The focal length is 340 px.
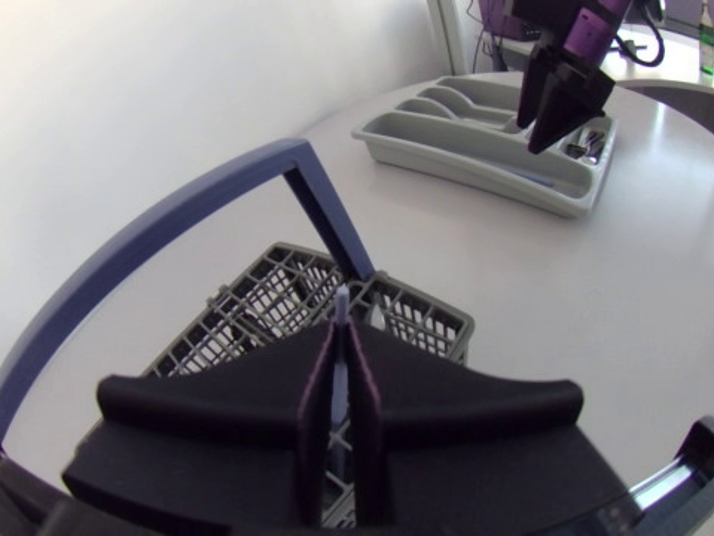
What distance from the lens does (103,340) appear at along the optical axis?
39.4 centimetres

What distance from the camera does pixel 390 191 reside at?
0.45 meters

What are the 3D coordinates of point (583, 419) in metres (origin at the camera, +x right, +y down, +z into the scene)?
(0.169, 0.115, 0.191)

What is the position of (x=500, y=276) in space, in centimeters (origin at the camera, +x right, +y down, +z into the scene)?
(13.8, 1.0, 30.5)

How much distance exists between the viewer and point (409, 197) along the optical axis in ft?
1.41

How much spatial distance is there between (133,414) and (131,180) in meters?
0.57

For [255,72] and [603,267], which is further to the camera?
[255,72]

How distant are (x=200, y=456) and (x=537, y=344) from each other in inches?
10.76

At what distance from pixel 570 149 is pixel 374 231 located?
29.8 centimetres

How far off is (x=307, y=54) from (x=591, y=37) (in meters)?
0.66

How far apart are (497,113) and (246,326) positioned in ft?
1.73

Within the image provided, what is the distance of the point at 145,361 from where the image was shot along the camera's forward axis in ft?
1.14

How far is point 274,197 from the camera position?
52.8 centimetres

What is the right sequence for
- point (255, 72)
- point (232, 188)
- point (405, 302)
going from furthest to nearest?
1. point (255, 72)
2. point (405, 302)
3. point (232, 188)

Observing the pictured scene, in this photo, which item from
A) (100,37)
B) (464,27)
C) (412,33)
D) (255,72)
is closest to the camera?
(100,37)

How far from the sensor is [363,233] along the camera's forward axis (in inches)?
15.90

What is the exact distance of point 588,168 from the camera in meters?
0.32

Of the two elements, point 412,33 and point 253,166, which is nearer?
point 253,166

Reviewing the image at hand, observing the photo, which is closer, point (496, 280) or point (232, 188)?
point (232, 188)

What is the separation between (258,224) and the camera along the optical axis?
0.48 m

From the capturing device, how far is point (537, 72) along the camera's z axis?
0.27m

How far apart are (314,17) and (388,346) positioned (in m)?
0.83

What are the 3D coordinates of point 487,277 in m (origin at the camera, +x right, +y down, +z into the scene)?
(0.125, 0.011, 0.308)
